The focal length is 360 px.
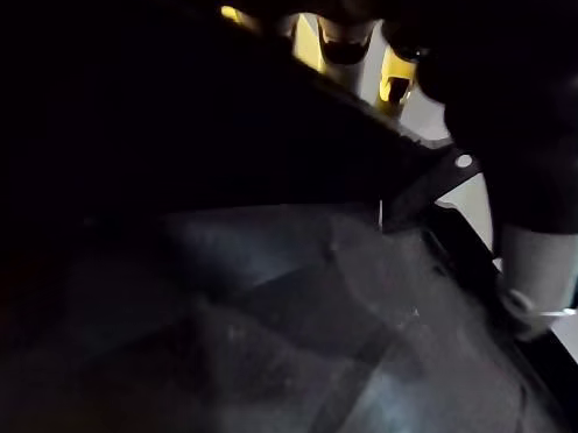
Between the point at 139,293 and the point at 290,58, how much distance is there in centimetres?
5.3

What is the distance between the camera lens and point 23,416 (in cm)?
4.7

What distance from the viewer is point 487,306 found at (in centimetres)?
12.9

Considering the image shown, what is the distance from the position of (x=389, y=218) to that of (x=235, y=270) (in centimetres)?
6.3

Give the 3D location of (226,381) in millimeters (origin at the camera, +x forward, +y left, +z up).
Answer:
(65, 11, -30)

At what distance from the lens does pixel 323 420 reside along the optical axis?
6.8 centimetres

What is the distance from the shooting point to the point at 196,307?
73mm

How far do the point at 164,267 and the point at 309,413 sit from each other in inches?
1.61

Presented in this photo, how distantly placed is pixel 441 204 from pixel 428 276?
37 millimetres

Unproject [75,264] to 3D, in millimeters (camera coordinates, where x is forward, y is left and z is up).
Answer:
(69, 38, -9)

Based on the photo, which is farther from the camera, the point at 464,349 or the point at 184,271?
the point at 464,349

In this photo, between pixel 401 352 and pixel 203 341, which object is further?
pixel 401 352

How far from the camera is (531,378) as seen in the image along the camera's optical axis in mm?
113

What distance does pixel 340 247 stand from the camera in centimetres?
10.6

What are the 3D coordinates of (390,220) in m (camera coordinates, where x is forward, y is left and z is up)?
(0.124, -0.035, -0.001)

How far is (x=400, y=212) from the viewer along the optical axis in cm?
12.3

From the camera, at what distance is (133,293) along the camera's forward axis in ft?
0.23

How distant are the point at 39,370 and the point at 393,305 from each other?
3.21 inches

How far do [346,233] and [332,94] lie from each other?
4.5 centimetres

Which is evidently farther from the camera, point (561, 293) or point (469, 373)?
point (469, 373)

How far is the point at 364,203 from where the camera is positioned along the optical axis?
0.12 metres
